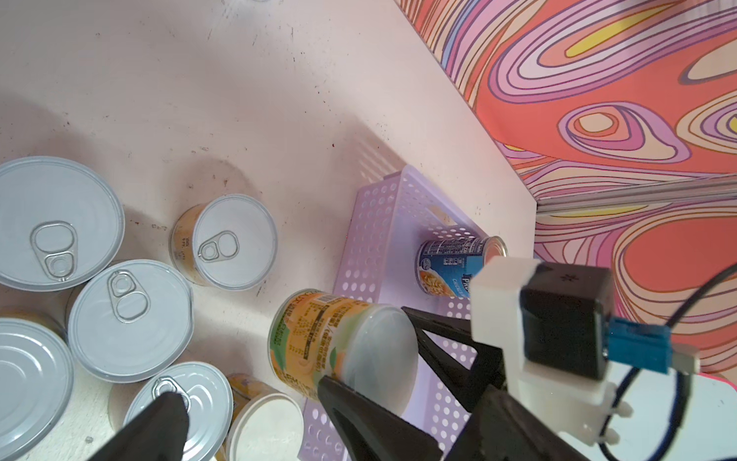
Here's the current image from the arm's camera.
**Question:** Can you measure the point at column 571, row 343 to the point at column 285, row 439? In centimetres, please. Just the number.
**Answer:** 23.0

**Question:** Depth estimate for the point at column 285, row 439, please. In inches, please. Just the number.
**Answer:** 10.6

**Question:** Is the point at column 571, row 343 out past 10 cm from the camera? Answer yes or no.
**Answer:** yes

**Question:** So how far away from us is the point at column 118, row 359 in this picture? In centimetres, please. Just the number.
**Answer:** 19.7

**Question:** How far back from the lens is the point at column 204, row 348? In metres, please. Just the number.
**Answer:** 0.294

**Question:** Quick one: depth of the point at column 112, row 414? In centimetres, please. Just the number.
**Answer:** 22.9

